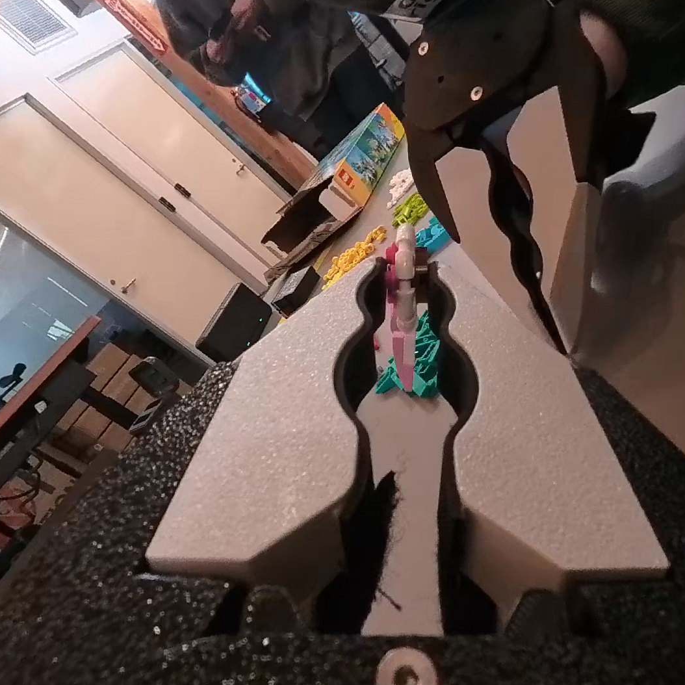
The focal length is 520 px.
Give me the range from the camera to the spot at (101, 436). 399.5 centimeters.
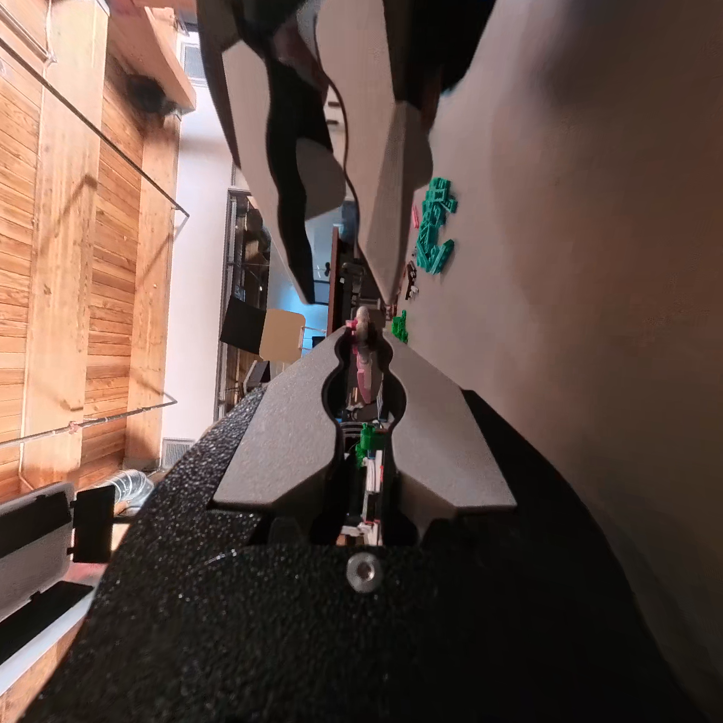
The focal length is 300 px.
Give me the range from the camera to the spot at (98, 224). 318.8 centimeters.
